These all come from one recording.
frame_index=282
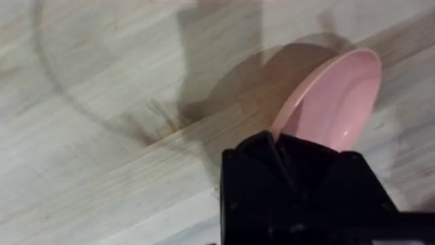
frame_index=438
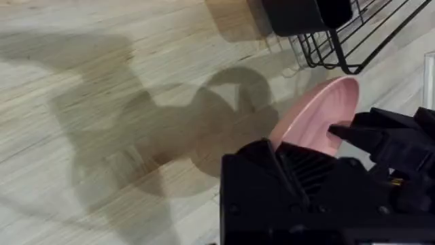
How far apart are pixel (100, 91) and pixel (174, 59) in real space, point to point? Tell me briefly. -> About 0.102 metres apart.
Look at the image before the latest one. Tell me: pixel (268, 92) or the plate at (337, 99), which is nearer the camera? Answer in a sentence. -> That's the plate at (337, 99).
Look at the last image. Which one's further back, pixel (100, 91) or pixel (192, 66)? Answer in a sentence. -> I'd go with pixel (192, 66).
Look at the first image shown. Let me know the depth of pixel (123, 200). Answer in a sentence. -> I'd say 0.302 metres.
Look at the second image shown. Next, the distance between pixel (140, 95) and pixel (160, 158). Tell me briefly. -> approx 0.091 metres
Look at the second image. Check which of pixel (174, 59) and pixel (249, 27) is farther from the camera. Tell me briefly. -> pixel (249, 27)
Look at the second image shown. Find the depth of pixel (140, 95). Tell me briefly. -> About 0.318 metres.
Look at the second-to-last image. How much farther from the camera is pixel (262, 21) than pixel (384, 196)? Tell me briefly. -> 0.115 metres, approximately.
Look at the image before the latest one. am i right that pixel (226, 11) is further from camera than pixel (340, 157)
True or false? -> True
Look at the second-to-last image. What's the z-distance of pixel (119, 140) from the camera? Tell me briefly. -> Looks like 0.271 metres.
